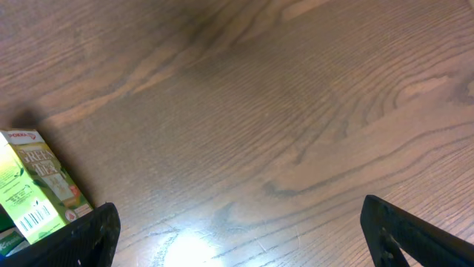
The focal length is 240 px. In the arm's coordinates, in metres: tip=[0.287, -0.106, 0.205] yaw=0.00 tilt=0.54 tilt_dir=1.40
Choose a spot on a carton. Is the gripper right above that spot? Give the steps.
Carton: pixel (43, 201)
Going straight down, the gripper lands at: (218, 176)
Error right in the image ≈ -0.176 m
Error up in the image ≈ -0.019 m
Image right, in the arm's axes = (cos(yaw), sin(yaw)) = (cos(0.00), sin(0.00)) = (1.000, 0.000)
Image up, in the arm's axes = (-sin(yaw), cos(yaw)) = (0.000, 1.000)
Move = error right × image right + error up × image up = -0.176 × (1.000, 0.000) + (-0.019) × (0.000, 1.000) = (-0.176, -0.019) m
Goal = tip + move = (0.287, -0.106) + (-0.176, -0.019) = (0.111, -0.125) m
Length of the move = √((-0.176)² + (-0.019)²) = 0.177 m
Lined up (within 0.02 m)? 0.177 ≥ 0.02, so no
